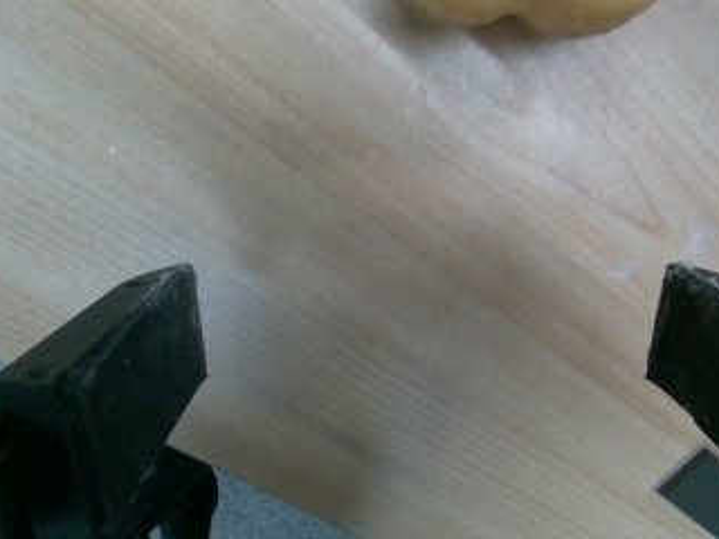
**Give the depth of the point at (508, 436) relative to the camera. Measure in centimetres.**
13.8 centimetres.

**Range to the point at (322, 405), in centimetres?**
13.3 centimetres.

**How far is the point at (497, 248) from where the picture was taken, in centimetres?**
12.0 centimetres.

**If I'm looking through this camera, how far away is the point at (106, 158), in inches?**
4.4 inches.

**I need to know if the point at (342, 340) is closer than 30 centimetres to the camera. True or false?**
True.

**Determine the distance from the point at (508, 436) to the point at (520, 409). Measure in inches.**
0.4 inches.

